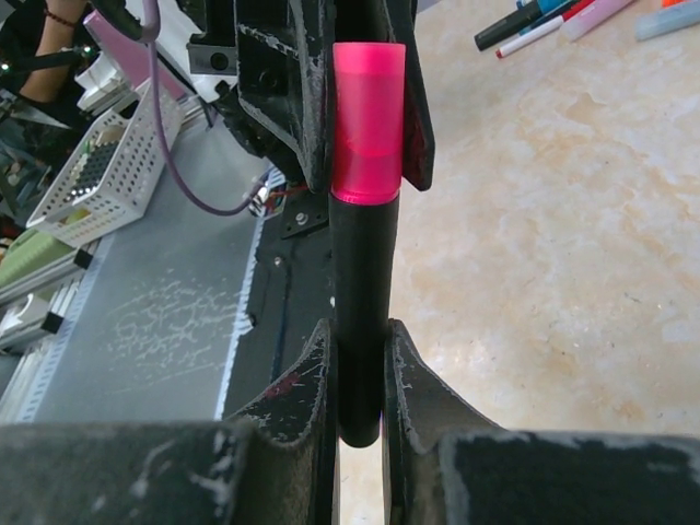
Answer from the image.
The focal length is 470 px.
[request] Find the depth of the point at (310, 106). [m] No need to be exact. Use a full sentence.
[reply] The camera depth at the point at (310, 106) is 0.10 m.
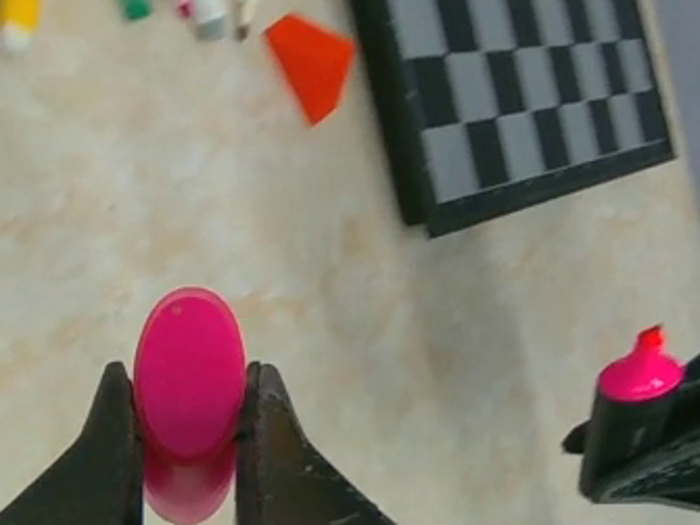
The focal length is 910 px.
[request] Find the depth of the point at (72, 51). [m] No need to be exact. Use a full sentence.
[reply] The camera depth at the point at (72, 51) is 0.32 m.
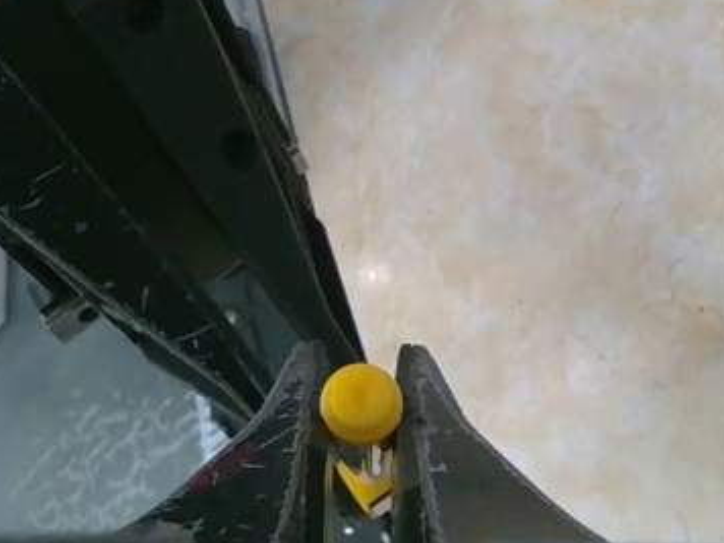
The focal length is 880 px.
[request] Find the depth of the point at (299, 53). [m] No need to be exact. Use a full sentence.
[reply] The camera depth at the point at (299, 53) is 0.60 m.
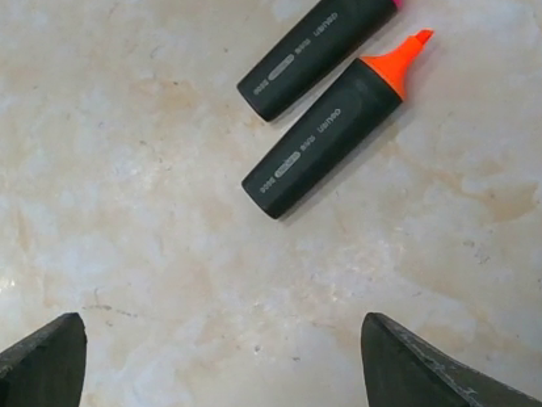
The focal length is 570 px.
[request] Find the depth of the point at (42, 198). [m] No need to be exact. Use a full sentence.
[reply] The camera depth at the point at (42, 198) is 0.30 m.
